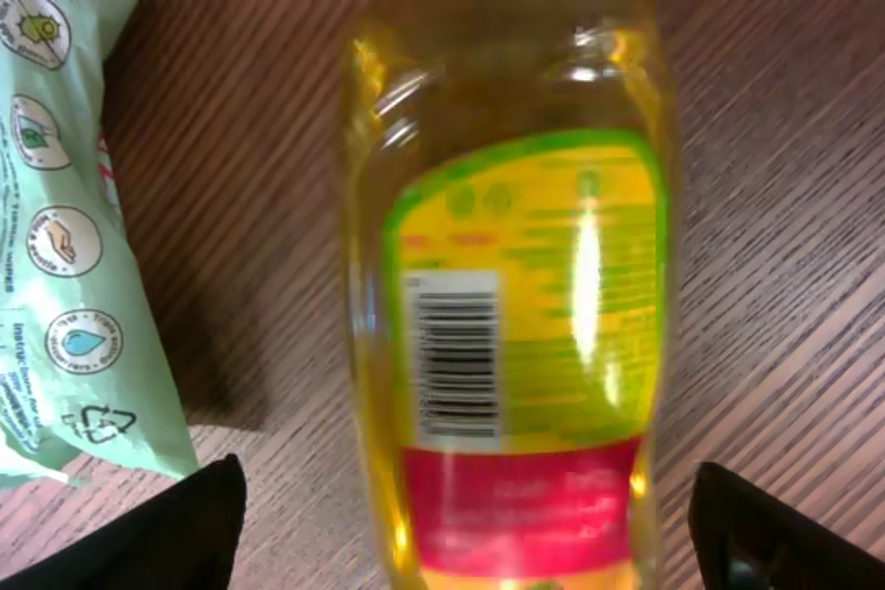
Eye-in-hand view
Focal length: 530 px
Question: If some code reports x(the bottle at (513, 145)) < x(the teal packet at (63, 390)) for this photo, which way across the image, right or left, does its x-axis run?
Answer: Left.

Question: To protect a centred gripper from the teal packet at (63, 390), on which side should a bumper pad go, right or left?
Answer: Left.

